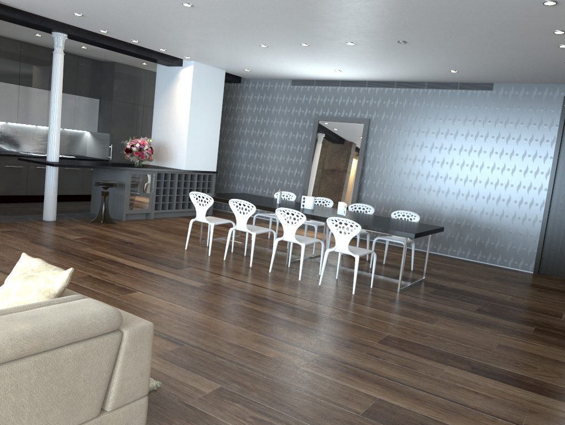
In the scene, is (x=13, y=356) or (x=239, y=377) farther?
(x=239, y=377)

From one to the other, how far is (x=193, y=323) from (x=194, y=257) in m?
2.45

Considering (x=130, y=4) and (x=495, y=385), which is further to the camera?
(x=130, y=4)

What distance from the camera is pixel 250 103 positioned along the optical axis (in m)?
11.0

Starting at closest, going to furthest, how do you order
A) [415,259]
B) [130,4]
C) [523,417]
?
[523,417] → [130,4] → [415,259]

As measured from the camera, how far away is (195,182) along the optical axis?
33.1 feet

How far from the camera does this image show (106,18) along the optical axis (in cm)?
681

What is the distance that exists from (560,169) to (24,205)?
9.20 meters

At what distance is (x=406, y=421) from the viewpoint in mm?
2926

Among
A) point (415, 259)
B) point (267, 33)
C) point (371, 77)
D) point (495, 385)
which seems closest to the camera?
point (495, 385)

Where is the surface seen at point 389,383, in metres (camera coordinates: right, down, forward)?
(0.73, 1.16, 3.42)

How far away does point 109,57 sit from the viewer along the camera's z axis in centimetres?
1022

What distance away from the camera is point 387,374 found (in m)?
3.55

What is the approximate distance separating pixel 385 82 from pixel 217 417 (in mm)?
7806

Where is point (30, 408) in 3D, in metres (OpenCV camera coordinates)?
(-0.98, 0.76, 1.95)

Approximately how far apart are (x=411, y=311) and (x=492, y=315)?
95 centimetres

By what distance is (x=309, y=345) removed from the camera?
3941 mm

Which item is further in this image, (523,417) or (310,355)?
(310,355)

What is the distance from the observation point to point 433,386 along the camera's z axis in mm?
3447

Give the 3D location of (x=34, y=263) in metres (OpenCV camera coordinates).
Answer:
(-1.34, 0.28, 2.73)

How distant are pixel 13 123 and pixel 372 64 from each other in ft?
23.0

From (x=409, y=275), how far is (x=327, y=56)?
3505 mm

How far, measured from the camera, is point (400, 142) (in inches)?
363
